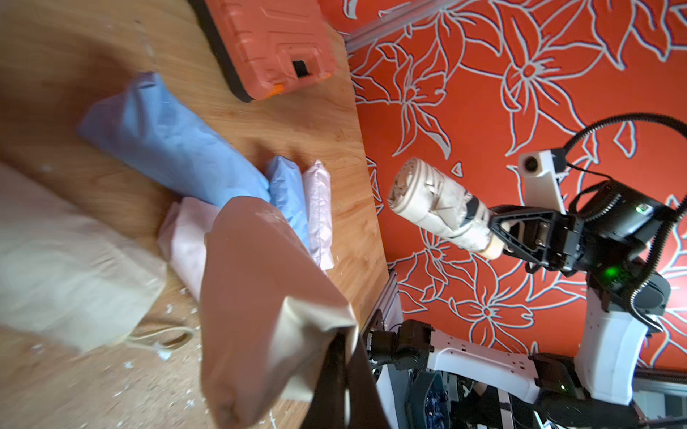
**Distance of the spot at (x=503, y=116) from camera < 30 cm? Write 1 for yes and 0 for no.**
0

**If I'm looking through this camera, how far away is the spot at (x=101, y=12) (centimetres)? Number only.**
20.8

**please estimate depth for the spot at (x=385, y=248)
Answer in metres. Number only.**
0.878

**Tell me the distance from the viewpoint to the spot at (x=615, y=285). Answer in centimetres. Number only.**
33.8

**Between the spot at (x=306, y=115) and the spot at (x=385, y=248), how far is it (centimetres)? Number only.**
54.5

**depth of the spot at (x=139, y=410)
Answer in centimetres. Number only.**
20.5

